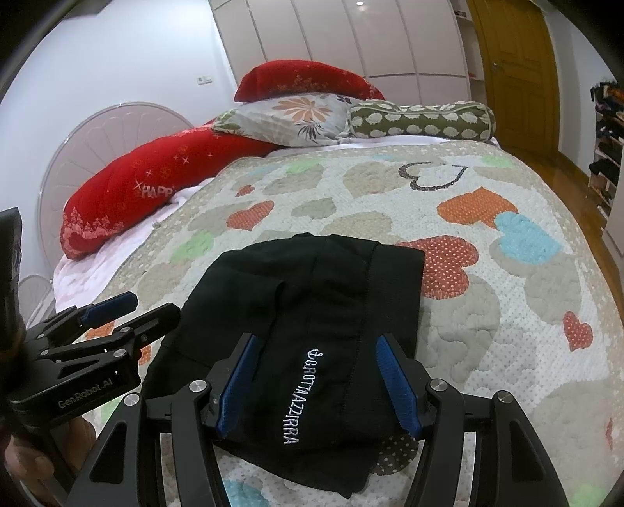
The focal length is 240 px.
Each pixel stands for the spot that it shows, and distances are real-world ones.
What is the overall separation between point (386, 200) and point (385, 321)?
0.737 ft

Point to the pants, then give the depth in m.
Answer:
[312,312], 0.161 m

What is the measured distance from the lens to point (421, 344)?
161 millimetres

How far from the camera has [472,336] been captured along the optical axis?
15.0 cm

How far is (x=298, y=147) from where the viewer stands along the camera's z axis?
65.8 centimetres

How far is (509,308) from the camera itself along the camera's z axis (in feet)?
0.499

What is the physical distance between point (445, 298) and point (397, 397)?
0.129m

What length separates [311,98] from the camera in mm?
654

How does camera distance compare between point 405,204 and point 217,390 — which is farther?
point 405,204

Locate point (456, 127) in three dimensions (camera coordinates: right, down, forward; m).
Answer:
(0.360, -0.378, 0.440)

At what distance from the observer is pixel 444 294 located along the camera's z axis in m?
0.184

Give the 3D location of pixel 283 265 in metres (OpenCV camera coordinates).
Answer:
(-0.022, -0.009, 0.178)

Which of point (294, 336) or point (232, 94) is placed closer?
point (294, 336)

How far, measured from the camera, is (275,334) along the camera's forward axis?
0.532 ft

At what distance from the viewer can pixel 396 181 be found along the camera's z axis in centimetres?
34.6

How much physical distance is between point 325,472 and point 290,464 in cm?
2.2

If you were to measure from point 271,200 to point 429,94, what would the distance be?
1.914 m

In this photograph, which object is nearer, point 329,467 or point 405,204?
point 329,467
